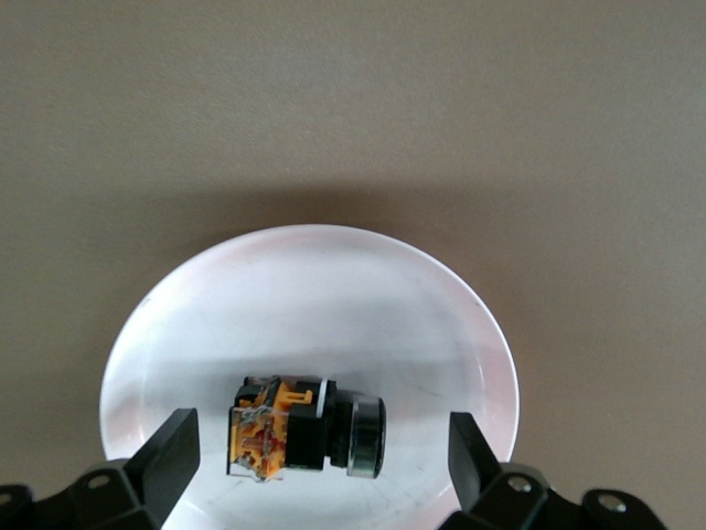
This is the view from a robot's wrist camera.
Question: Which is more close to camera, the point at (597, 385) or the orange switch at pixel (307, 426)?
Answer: The orange switch at pixel (307, 426).

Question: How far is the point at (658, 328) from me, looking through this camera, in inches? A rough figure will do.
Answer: 8 in.

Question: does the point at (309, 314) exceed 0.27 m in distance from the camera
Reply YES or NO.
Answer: NO.

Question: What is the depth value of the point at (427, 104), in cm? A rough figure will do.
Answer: 18 cm.

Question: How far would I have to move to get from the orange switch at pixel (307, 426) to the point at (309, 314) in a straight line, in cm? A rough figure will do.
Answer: 5 cm.

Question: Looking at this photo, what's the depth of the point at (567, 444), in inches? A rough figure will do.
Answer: 9 in.

